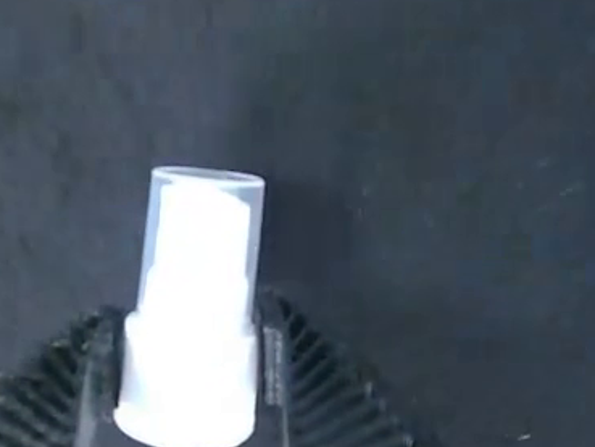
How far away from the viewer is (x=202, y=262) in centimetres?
11.6

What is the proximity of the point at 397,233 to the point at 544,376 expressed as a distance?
0.049 meters

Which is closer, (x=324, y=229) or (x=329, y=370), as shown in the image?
(x=329, y=370)

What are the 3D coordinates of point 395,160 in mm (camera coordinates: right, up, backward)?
(18, 12, -142)

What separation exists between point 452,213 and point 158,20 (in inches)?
2.66

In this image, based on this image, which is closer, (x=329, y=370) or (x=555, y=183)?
(x=329, y=370)

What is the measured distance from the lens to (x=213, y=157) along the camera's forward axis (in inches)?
5.35

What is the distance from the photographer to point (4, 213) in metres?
0.133

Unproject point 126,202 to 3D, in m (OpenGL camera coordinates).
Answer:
(-0.032, 0.004, -0.136)

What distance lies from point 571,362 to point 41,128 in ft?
0.396

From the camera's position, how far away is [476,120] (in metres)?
0.141

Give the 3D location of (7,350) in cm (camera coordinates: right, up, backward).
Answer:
(-5.9, -2.6, -14.4)

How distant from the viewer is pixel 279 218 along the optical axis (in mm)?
143

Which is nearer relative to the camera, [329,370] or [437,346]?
[329,370]

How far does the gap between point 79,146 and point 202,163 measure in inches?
0.90

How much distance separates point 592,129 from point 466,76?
0.089 ft

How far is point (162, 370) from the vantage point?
0.117 metres

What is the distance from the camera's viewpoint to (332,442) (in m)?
0.101

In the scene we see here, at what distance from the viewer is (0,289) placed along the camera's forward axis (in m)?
0.139

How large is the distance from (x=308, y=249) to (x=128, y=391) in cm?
4.7

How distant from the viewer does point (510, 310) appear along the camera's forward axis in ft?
0.519
